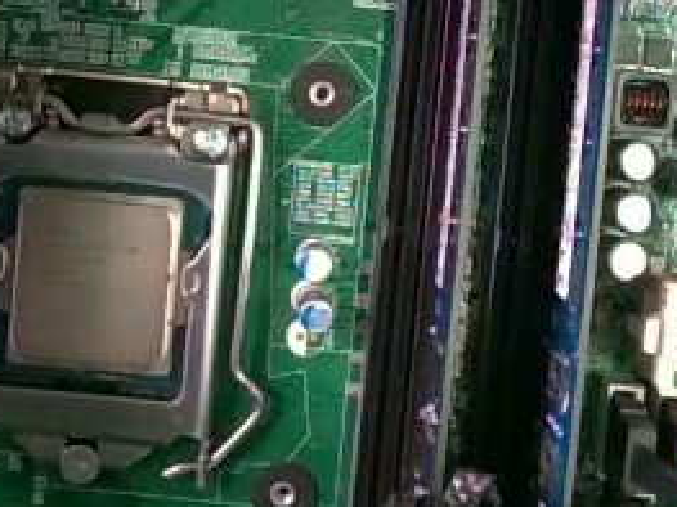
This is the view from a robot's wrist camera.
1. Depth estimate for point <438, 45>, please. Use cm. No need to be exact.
About 18 centimetres.
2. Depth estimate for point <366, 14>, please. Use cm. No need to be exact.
About 19 centimetres.
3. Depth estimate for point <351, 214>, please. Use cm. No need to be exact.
About 19 centimetres.
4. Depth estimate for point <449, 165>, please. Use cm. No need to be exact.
About 18 centimetres.
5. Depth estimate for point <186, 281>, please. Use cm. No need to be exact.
About 19 centimetres.
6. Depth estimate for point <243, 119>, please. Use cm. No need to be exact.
About 19 centimetres.
